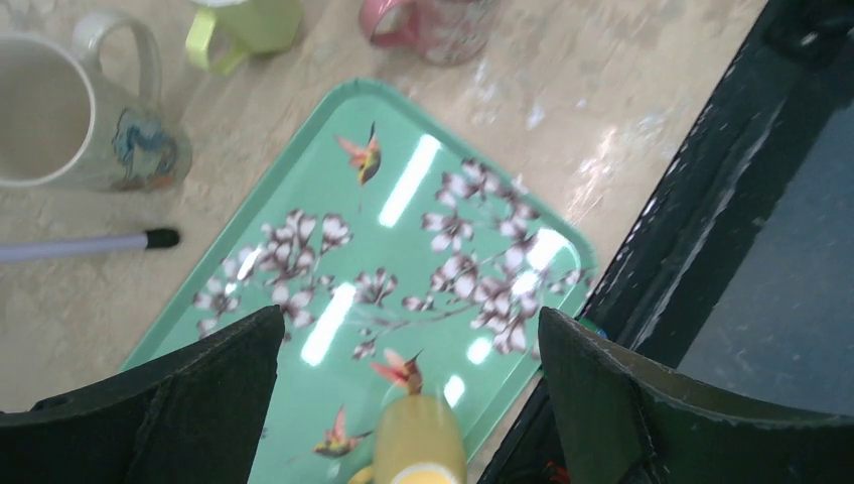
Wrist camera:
Q1. If an outpainting tool extended the scene outward past the hummingbird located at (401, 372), away from the yellow mug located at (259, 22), which border would grow, left or right?
A) right
B) left
A1. A)

Q2. Assuming the lens faces north, is the hummingbird west or east of the yellow mug?
A) west
B) east
A2. B)

